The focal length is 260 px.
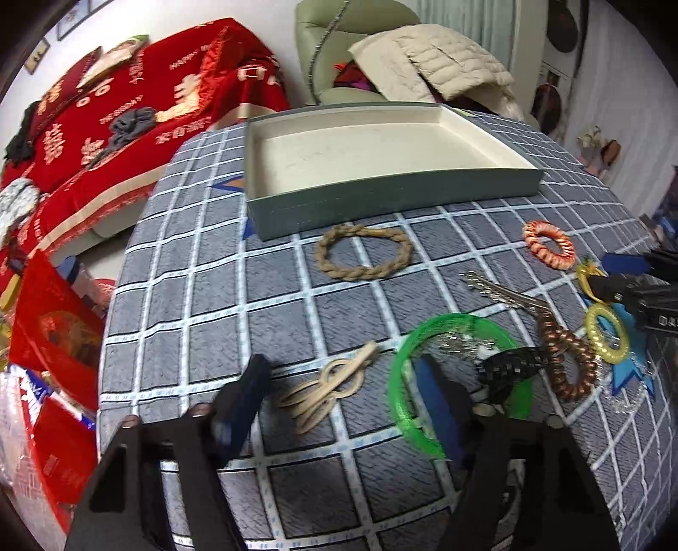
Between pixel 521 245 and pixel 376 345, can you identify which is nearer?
pixel 376 345

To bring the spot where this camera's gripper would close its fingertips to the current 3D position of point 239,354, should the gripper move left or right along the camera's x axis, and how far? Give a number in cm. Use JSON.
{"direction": "left", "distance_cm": 5.4}

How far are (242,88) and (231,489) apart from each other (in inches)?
37.06

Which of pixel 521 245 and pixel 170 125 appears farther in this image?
pixel 170 125

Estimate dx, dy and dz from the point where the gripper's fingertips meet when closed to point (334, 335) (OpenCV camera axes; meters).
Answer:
(-0.004, -0.011, 0.003)

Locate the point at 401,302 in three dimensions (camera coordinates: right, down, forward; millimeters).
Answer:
(33, 7, 145)

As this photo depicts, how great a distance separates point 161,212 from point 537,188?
392 mm

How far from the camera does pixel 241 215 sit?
0.195m

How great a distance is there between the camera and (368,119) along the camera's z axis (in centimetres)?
30.6

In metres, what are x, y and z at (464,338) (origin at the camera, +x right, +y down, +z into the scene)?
(0.065, 0.026, 0.127)

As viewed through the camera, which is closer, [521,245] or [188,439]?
[188,439]

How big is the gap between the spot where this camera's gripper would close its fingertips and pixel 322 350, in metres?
0.011

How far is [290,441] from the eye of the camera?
102mm

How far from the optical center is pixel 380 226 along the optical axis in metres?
0.182

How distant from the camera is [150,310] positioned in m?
0.143

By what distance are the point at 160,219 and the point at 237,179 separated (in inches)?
3.41

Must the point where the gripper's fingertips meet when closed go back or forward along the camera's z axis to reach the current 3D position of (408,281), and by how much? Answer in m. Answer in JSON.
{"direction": "forward", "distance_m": 0.023}

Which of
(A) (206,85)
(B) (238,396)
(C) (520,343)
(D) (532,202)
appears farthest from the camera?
(A) (206,85)

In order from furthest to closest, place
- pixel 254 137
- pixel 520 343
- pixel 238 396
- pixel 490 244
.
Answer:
pixel 254 137 > pixel 490 244 > pixel 520 343 > pixel 238 396

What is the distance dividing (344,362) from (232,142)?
1.095ft

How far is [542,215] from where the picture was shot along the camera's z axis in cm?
19.8

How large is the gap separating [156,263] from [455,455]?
22.0 cm

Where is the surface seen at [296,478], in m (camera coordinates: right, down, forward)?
(-0.020, 0.083, 0.092)

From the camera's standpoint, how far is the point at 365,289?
0.151 metres

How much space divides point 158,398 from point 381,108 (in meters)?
0.397

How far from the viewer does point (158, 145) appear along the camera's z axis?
0.678 m

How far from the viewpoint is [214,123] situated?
25.46 inches
